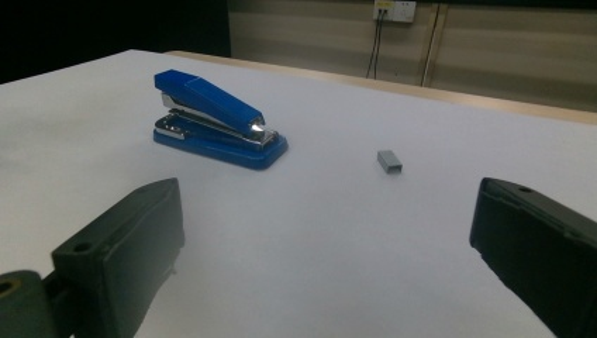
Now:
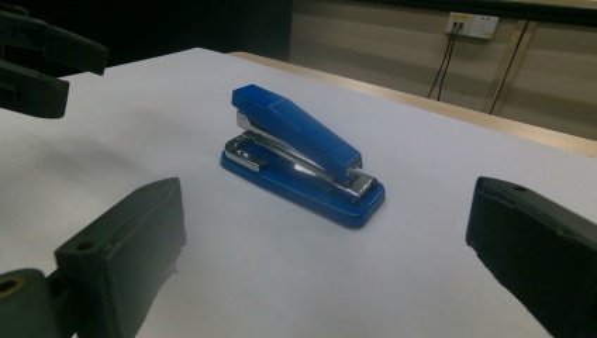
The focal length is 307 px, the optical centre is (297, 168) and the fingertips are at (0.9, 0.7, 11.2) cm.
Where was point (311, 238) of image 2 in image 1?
[226, 180]
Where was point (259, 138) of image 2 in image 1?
[183, 113]
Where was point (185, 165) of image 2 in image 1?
[121, 145]
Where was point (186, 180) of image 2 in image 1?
[123, 155]
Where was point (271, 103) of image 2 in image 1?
[186, 81]
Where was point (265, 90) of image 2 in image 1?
[182, 73]
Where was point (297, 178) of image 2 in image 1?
[215, 139]
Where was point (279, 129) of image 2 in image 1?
[196, 102]
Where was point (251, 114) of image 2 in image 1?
[173, 94]
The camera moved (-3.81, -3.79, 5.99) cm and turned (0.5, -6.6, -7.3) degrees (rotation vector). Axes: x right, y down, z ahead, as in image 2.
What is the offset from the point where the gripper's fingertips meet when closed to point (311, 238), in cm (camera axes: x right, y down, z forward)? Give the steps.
In image 1: (226, 180)
Lens distortion: small
With the camera's turn undone = (226, 180) rotated by (-0.5, 6.6, 7.3) degrees = (261, 176)
Parallax in y = 176 - 238 = -62 px
Pixels from centre = 176 - 168 = 8 px
Depth = (focal length * move down - pixels from centre * move ahead) / parallax = (307 * (-3.79) - 8 * 5.99) / (-62) = (-1163.53 - 47.92) / (-62) = -1211.45 / (-62) = 19.5 cm
Right of the camera = (x - centre x) * depth / focal length = (311 - 297) * 19.5 / 307 = 0.9 cm
Down from the camera = (y - centre y) * depth / focal length = (238 - 168) * 19.5 / 307 = 4.4 cm
From the fingertips = (right, down, depth) - fingertips = (0.9, 4.4, 19.5) - (0.9, 0.7, 11.2) = (0.0, 3.7, 8.3) cm
Between the fingers? no
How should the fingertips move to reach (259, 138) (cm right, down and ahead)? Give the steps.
In image 1: (183, 113)
Lens distortion: small
With the camera's turn undone = (183, 113) rotated by (-0.5, 6.6, 7.3) degrees = (229, 106)
Parallax in y = 106 - 138 = -32 px
Pixels from centre = 106 - 168 = -62 px
Depth = (focal length * move down - pixels from centre * move ahead) / parallax = (307 * (-3.79) - (-62) * 5.99) / (-32) = (-1163.53 - (-371.38)) / (-32) = -792.15 / (-32) = 24.8 cm
Right of the camera = (x - centre x) * depth / focal length = (259 - 297) * 24.8 / 307 = -3.1 cm
Down from the camera = (y - centre y) * depth / focal length = (138 - 168) * 24.8 / 307 = -2.4 cm
From the fingertips = (right, down, depth) - fingertips = (-3.1, -2.4, 24.8) - (0.9, 0.7, 11.2) = (-4.0, -3.1, 13.6) cm
Between the fingers? no
